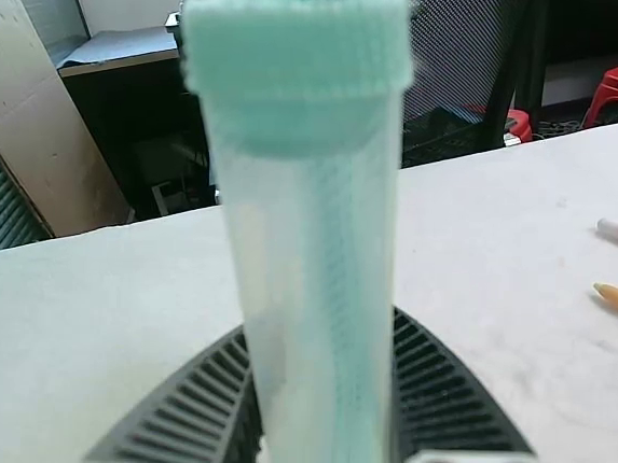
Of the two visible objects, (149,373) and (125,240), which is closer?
(149,373)

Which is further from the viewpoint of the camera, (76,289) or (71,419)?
(76,289)

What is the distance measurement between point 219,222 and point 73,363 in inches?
6.56

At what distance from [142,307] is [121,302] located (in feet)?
0.079

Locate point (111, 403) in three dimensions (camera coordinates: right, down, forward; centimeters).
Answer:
(-11.8, 10.3, 29.7)

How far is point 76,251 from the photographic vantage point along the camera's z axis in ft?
1.510

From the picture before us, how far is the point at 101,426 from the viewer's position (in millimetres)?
284

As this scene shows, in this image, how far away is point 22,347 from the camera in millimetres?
360

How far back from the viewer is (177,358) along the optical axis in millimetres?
315

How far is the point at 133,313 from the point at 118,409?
0.283ft

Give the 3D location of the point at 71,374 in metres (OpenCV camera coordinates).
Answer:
(-0.156, 0.094, 0.325)

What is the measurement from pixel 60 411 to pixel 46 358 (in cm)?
5.8

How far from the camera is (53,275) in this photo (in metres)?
0.435

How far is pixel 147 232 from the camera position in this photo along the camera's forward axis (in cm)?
46.1

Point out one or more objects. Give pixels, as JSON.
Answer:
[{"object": "pouch", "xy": [315, 232]}]

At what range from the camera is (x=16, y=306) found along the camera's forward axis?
1.332ft

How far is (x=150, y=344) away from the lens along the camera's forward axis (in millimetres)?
333
